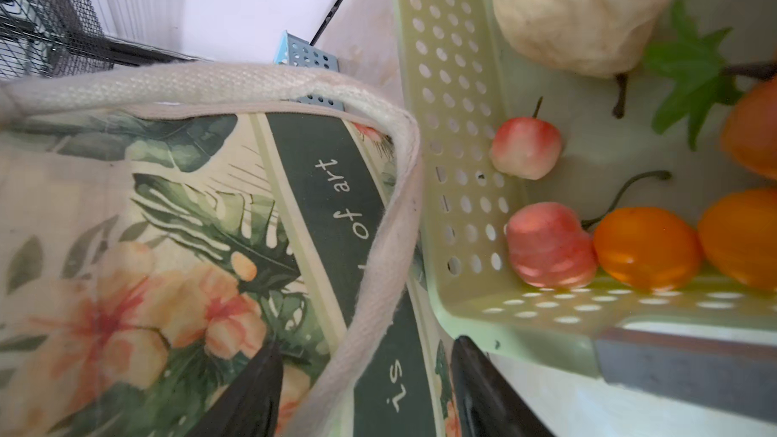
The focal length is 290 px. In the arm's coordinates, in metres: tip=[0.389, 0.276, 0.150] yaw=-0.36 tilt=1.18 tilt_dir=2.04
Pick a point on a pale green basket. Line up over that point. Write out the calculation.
Pale green basket: pixel (461, 65)
Where the gripper would land: (464, 333)
Error right in the picture ≈ -0.022 m
Error up in the picture ≈ 0.141 m
Picture right, in the arm's axes = (cos(yaw), sin(yaw)) = (cos(-0.36), sin(-0.36)) = (0.936, -0.352)
Picture up, in the arm's axes = (-sin(yaw), cos(yaw)) = (0.352, 0.936)
Move = error right * picture right + error up * picture up = -0.022 * (0.936, -0.352) + 0.141 * (0.352, 0.936) = (0.029, 0.140) m
New position = tip + move = (0.389, 0.276) + (0.029, 0.140) = (0.418, 0.416) m
Distance to move = sqrt(0.029^2 + 0.140^2) = 0.143 m
Lined up before the move (within 0.02 m)? 0.143 >= 0.02, so no
